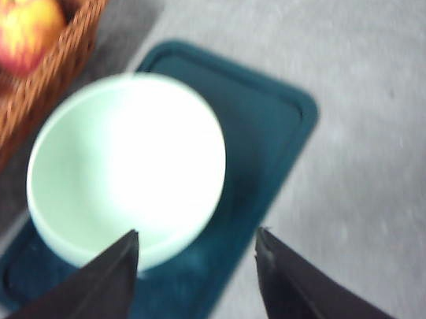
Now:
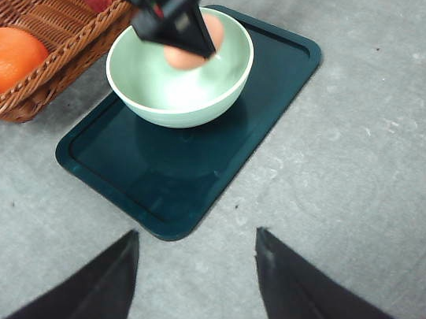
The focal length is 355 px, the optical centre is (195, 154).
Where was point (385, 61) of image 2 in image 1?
[402, 111]
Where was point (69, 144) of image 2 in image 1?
[4, 274]
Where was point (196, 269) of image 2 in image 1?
out of view
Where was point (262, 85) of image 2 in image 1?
[244, 162]
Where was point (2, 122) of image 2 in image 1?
out of view
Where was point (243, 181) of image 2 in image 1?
[229, 315]
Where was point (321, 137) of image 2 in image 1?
[325, 239]
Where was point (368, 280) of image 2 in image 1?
out of view
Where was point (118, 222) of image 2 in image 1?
out of view
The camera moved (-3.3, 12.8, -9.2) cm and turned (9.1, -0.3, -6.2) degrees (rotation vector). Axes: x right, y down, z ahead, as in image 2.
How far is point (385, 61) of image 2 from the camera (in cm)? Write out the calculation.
In image 1: (402, 111)
Lens distortion: small
Corrected for the turn = (402, 111) rotated by (-9.1, 0.3, 6.2) degrees = (405, 190)
Parallax in y = 190 - 61 = 129 px
Pixels from centre = 190 - 154 = 36 px
Depth = (focal length * move down - pixels from centre * move ahead) / parallax = (355 * 12.8 - 36 * (-9.2)) / 129 = (4544 - (-331.2)) / 129 = 4875.2 / 129 = 37.8 cm
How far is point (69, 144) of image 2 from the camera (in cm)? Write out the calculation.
In image 1: (4, 274)
Lens distortion: small
Corrected for the turn = (4, 274) rotated by (-9.1, 0.3, 6.2) degrees = (-22, 317)
Parallax in y = 317 - 144 = 173 px
Pixels from centre = 317 - 154 = 163 px
Depth = (focal length * move down - pixels from centre * move ahead) / parallax = (355 * 12.8 - 163 * (-9.2)) / 173 = (4544 - (-1499.6)) / 173 = 6043.6 / 173 = 34.9 cm
